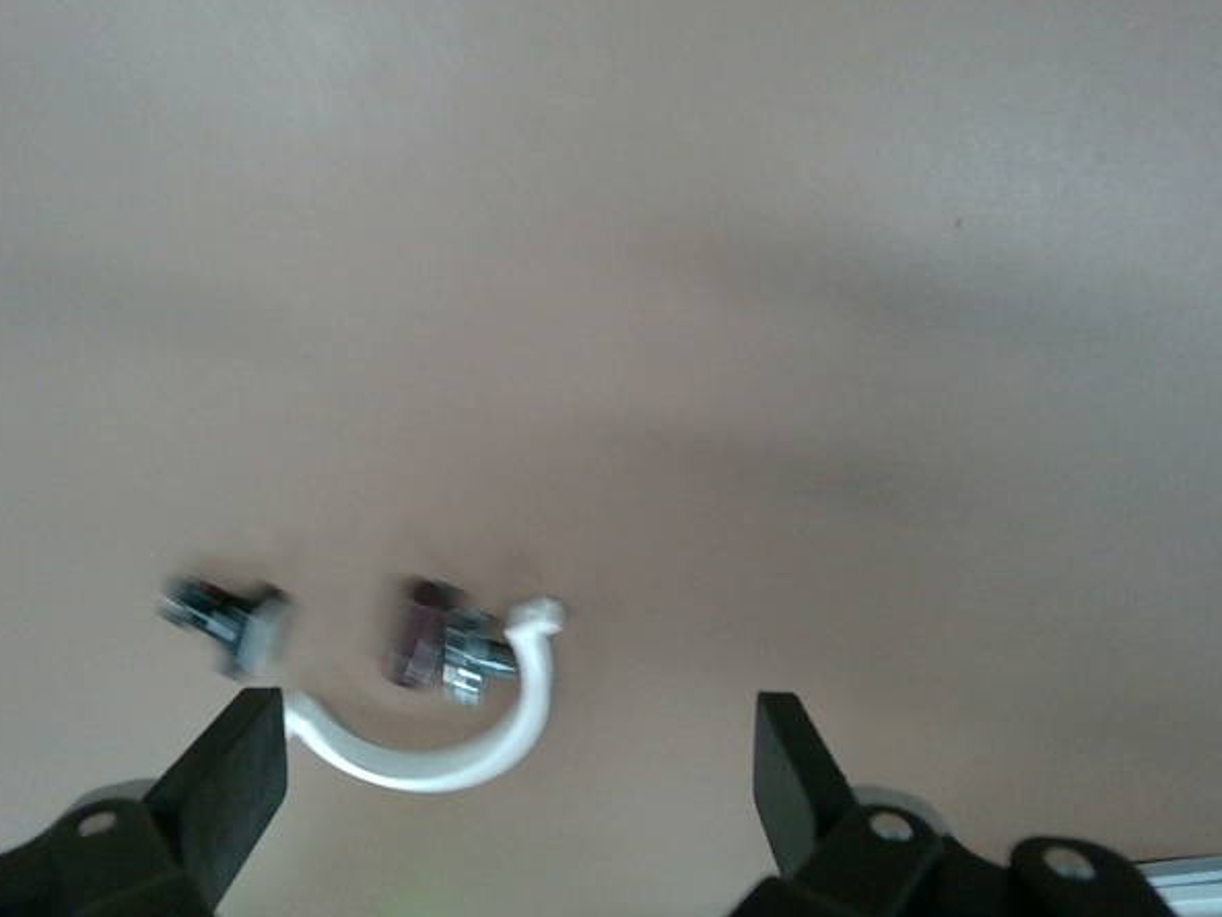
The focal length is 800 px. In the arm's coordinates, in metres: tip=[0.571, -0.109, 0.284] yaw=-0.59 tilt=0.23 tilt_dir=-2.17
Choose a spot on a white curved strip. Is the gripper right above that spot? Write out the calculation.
White curved strip: at (464, 765)
Spot straight below the gripper: (550, 385)
Error right in the image ~ -0.061 m
Error up in the image ~ -0.253 m
Image right, in the arm's axes = (cos(yaw), sin(yaw)) = (cos(-0.59), sin(-0.59)) = (0.831, -0.556)
Image up, in the arm's axes = (-sin(yaw), cos(yaw)) = (0.556, 0.831)
Move = error right * image right + error up * image up = -0.061 * (0.831, -0.556) + (-0.253) * (0.556, 0.831) = (-0.191, -0.176) m
Target = tip + move = (0.571, -0.109) + (-0.191, -0.176) = (0.380, -0.285) m
Length of the move = sqrt((-0.191)**2 + (-0.176)**2) = 0.260 m
Lined up (within 0.02 m)? 0.260 >= 0.02, so no
